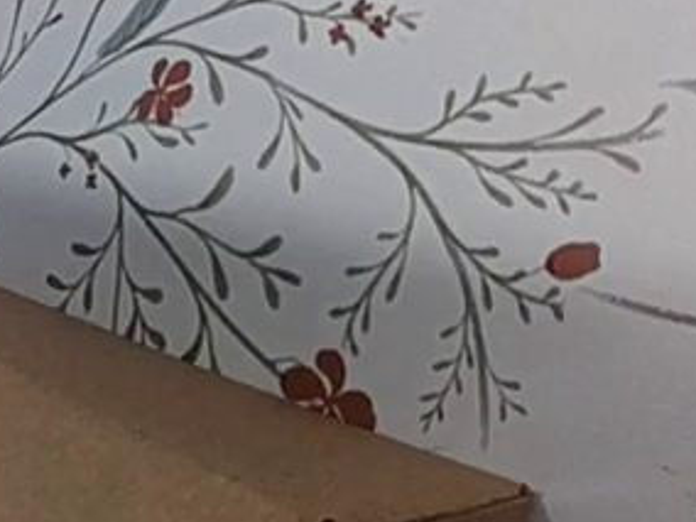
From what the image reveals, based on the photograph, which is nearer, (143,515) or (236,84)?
(143,515)

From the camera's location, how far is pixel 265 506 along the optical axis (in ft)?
0.279

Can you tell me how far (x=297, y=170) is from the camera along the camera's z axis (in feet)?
0.483

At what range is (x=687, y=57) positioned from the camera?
4.42 inches

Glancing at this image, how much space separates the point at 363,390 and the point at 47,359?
0.051 m

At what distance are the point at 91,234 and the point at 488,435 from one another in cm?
9.8

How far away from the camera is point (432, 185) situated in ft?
0.435

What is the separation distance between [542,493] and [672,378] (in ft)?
0.083

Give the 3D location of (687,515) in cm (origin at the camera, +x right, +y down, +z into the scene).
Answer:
(4.7, 3.4, 10.5)

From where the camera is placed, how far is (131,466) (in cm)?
9.6

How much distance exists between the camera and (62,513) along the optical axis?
0.332 ft

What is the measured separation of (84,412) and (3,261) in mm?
105

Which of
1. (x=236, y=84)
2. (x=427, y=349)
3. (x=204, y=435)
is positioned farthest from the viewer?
(x=236, y=84)

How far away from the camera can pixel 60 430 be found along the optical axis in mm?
104

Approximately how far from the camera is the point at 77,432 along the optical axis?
0.334 ft

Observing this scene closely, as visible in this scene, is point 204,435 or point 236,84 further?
point 236,84

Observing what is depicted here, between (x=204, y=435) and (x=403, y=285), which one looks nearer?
(x=204, y=435)

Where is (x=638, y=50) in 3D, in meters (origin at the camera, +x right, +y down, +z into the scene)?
(0.043, -0.031, 0.116)

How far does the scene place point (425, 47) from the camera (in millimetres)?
136

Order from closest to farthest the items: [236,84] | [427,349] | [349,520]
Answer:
[349,520] < [427,349] < [236,84]

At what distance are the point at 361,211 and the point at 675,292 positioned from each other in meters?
0.053

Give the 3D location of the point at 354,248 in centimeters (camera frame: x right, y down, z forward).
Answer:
(0.1, -0.2, 13.9)
